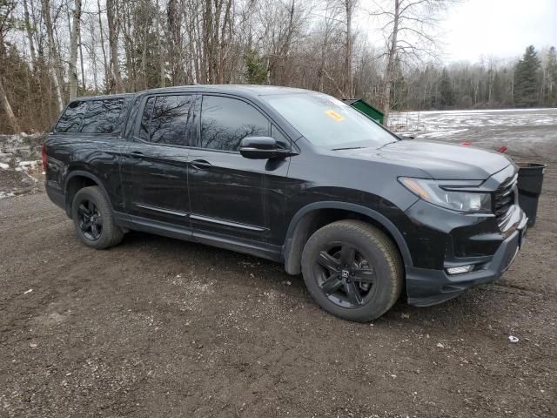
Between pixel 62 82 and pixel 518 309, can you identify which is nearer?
pixel 518 309

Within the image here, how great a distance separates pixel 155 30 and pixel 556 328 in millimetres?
21210

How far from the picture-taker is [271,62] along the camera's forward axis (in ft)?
75.8

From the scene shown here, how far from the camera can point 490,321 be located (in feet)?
10.5

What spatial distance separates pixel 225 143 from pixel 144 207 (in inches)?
49.4

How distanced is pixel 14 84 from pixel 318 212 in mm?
17218

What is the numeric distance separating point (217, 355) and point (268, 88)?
8.09 feet

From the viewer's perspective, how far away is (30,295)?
152 inches

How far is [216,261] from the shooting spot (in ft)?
15.0

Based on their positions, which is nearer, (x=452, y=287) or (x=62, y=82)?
(x=452, y=287)

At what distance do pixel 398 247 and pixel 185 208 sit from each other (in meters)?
2.04

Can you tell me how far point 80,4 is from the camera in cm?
1238

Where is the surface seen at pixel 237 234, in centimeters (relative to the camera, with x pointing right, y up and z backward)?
(-37, -23, -374)

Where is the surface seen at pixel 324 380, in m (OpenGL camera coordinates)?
(0.28, -1.05, -2.57)

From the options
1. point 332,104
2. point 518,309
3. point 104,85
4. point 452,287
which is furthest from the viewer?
point 104,85

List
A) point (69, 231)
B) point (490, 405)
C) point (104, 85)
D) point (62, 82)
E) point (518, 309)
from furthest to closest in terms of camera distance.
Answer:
point (104, 85) > point (62, 82) > point (69, 231) > point (518, 309) > point (490, 405)

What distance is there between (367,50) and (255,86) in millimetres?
27517

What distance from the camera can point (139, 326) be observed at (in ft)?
10.6

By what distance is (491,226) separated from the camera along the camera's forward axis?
285cm

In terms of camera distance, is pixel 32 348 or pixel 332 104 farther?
pixel 332 104

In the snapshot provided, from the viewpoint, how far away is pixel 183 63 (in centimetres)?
1764

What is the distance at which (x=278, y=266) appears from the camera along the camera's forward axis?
4395mm

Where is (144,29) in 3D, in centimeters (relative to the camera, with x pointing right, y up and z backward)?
(-643, 865, -2016)
